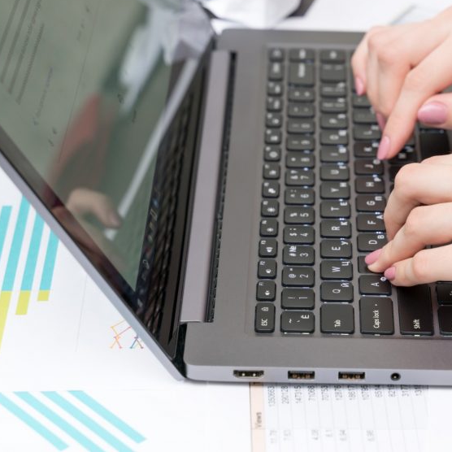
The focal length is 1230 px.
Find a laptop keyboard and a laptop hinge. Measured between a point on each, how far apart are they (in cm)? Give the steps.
Laptop keyboard: pixel (336, 211), depth ≈ 67.5 cm
Laptop hinge: pixel (205, 193), depth ≈ 68.1 cm
Offset in the image plane ≈ 7.4 cm
Depth offset = 68.1 - 67.5 = 0.6 cm
Distance = √(offset in the image plane² + depth offset²) = √(7.4² + 0.6²) = 7.4 cm
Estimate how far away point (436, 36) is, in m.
0.696
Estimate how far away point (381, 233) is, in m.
0.667
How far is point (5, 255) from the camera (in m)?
0.690
